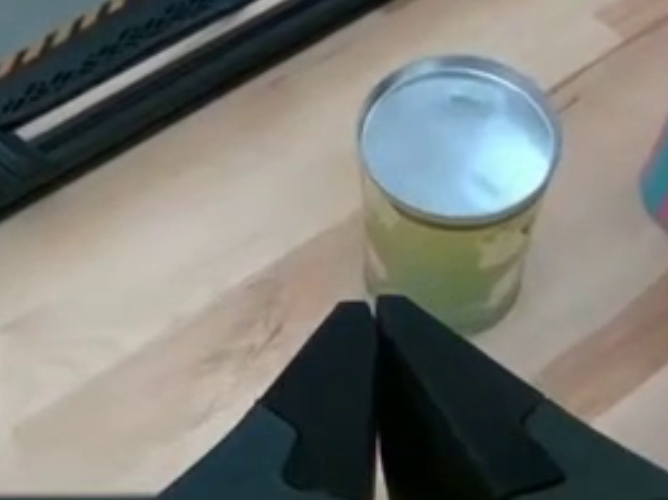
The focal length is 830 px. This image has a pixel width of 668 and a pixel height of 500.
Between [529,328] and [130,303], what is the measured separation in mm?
171

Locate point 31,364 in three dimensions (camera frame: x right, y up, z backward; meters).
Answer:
(-0.129, -0.049, -0.349)

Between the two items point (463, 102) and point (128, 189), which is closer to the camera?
point (463, 102)

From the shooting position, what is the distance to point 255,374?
0.344 m

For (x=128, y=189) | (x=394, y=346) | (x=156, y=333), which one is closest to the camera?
(x=394, y=346)

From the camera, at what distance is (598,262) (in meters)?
0.361

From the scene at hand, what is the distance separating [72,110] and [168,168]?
0.058m

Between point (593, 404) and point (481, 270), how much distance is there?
81 mm

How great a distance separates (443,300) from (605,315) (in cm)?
7.8

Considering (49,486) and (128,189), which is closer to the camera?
(49,486)

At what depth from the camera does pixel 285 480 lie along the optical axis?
6.1cm

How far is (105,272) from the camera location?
1.209ft

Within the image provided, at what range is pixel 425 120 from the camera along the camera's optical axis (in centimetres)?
28.0

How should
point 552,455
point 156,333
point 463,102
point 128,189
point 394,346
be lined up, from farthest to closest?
point 128,189, point 156,333, point 463,102, point 394,346, point 552,455

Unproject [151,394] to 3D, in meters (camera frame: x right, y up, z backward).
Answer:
(-0.076, -0.059, -0.341)

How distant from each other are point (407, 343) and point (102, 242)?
308 millimetres

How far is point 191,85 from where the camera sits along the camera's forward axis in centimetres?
40.2

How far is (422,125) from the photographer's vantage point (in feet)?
0.916

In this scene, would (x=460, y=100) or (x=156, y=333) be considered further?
(x=156, y=333)

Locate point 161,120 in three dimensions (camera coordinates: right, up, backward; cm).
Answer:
(-8.6, 6.5, -40.4)

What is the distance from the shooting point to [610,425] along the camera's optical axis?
1.077 ft

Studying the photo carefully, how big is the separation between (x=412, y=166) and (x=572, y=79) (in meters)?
0.174

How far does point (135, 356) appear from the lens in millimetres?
349
